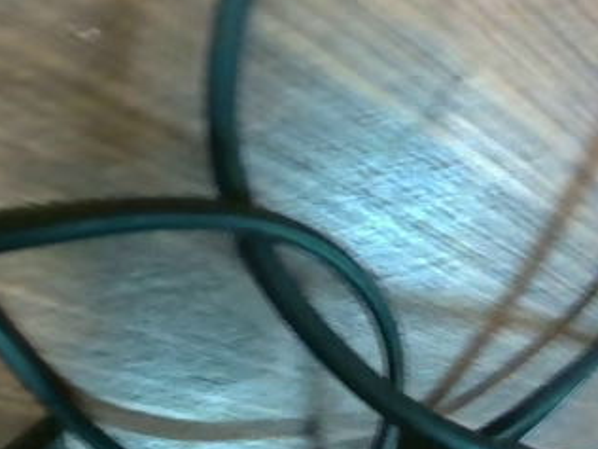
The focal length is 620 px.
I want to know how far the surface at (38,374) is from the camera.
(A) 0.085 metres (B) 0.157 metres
(A)
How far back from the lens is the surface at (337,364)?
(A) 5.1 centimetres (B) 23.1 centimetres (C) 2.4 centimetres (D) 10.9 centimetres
(D)
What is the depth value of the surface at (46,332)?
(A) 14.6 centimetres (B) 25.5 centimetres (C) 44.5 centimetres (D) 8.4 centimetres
(D)
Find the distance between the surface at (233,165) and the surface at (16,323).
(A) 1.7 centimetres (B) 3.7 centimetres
(B)
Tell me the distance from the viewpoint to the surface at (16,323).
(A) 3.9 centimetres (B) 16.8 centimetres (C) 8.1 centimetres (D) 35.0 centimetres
(C)
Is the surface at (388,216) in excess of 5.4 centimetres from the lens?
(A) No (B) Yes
(B)
